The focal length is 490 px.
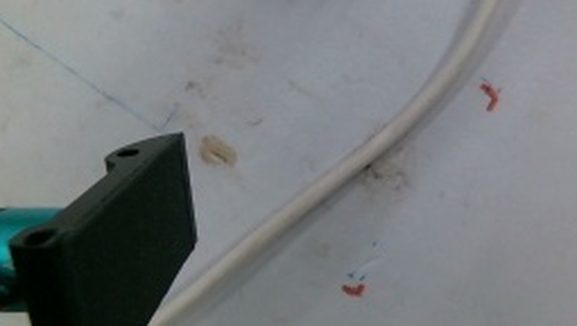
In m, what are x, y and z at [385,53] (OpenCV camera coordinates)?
(0.039, -0.044, 0.192)

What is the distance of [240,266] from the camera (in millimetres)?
204

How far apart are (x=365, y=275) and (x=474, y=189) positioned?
0.185 ft

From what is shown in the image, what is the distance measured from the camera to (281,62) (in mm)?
198

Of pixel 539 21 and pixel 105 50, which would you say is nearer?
pixel 539 21

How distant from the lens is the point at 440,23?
0.19 metres

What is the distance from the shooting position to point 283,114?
199 millimetres

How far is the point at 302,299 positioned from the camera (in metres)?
0.20

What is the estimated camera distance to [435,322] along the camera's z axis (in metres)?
0.20

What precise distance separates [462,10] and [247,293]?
0.472 ft

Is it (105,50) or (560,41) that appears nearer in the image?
(560,41)

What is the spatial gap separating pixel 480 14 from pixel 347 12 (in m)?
0.05

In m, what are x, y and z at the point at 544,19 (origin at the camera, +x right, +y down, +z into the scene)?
(0.103, -0.058, 0.183)

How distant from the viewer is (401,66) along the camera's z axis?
191 millimetres

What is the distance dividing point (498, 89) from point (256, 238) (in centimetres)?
11.4

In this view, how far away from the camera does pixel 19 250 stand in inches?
2.67

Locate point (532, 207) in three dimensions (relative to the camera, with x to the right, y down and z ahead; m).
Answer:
(0.100, 0.018, 0.188)

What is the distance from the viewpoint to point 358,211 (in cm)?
19.7

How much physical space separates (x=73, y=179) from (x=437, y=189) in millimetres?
148

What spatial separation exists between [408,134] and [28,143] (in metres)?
0.15

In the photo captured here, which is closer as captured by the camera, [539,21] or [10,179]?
[539,21]
